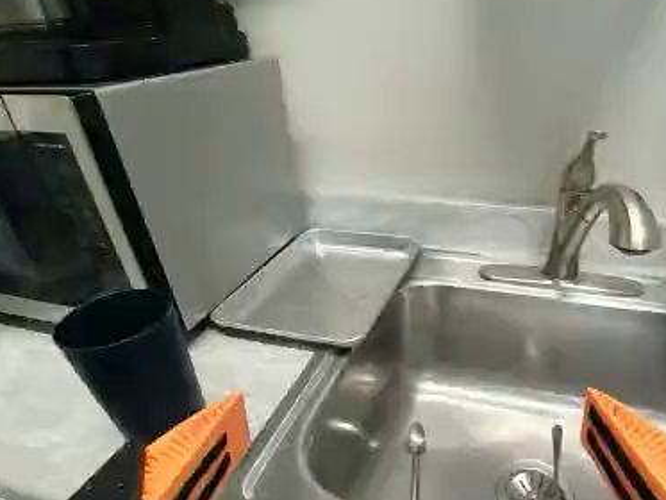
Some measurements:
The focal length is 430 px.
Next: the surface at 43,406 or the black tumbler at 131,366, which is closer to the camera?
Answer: That's the black tumbler at 131,366.
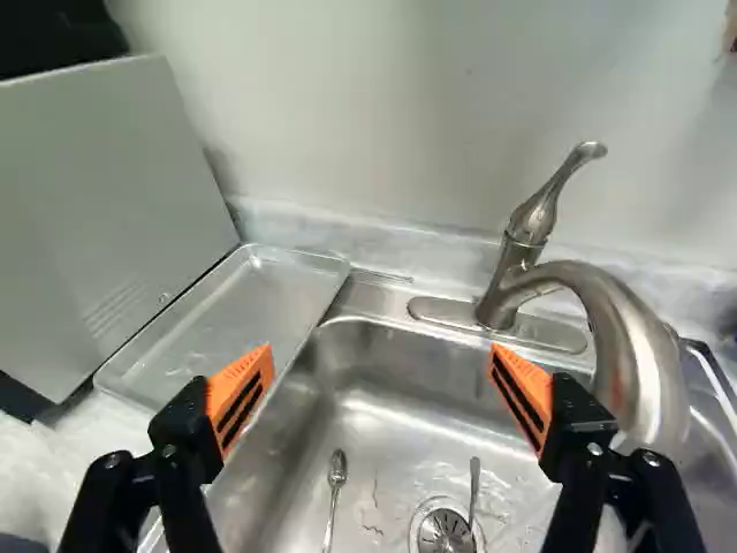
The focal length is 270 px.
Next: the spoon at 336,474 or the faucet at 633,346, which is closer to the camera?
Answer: That's the faucet.
